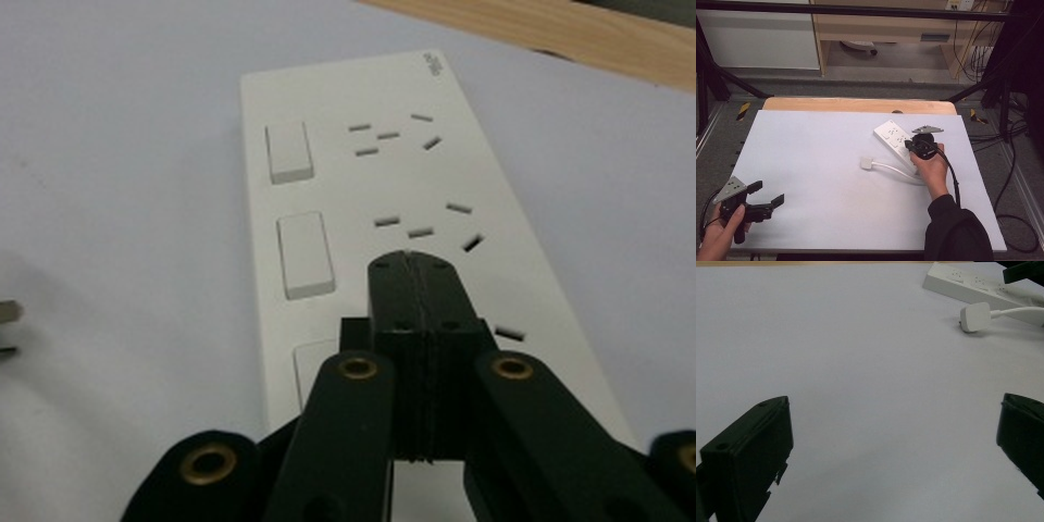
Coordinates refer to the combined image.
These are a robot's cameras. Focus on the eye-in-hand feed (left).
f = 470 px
Compared with the spot at pixel (144,316), is the spot at pixel (44,46) closer to the camera? (Y/N)
N
How far back is the spot at pixel (355,123) relative to the strip at (429,218), as seen by the camera? (in cm)
My estimate is 2.6 cm.
i need the depth for the spot at pixel (53,46)
(in cm)
Around 25.1 cm.
How far from the camera would you say the spot at pixel (631,276) is? (in cm)
Around 15.9 cm.
is the camera less than 9.5 cm away from the spot at pixel (9,294)
(Y/N)
N
